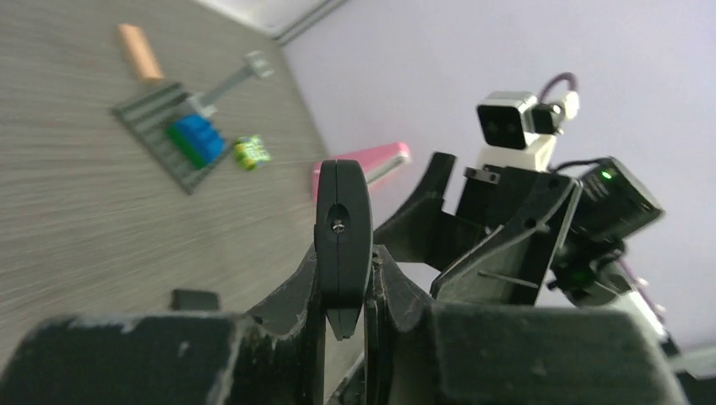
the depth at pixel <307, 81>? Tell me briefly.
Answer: Seen from the camera, pixel <307, 81> lies at a depth of 36.6 inches.
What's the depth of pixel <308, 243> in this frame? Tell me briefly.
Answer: The camera is separated from pixel <308, 243> by 25.9 inches.
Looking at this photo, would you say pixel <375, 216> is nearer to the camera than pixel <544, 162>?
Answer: no
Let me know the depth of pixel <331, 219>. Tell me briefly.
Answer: From the lens, pixel <331, 219> is about 3.7 inches away.
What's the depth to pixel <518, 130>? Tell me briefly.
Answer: Along the camera's viewing axis, pixel <518, 130> is 11.1 inches out.
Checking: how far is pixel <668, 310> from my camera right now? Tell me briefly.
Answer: The distance between the lens and pixel <668, 310> is 28.8 inches.
